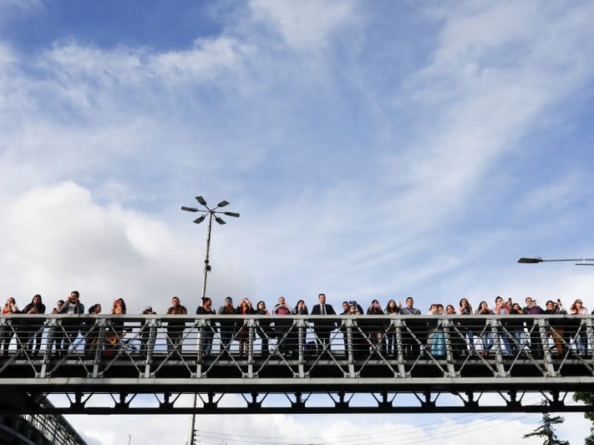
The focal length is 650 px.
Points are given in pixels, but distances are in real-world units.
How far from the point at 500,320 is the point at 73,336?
386 inches

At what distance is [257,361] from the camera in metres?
14.9

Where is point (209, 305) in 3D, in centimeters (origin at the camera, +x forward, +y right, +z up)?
(1539, -208, -198)

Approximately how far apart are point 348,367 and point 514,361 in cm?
371

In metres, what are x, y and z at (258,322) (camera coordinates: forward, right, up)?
(14.72, -0.87, -2.28)

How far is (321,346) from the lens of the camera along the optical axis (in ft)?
48.9

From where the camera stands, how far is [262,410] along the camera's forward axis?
1566cm

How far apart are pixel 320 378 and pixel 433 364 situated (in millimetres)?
2656

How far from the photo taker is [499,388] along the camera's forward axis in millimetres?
14941

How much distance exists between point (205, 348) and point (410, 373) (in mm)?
4674

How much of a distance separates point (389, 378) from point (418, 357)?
0.81m

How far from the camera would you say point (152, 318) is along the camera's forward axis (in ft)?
47.3

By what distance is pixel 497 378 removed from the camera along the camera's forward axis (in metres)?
14.4

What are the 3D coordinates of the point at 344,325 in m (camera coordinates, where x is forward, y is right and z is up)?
(14.69, 1.08, -2.33)

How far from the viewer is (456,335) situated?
14941 millimetres

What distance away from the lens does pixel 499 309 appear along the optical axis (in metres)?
15.8

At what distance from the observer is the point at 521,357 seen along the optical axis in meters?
14.9

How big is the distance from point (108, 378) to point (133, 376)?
118cm
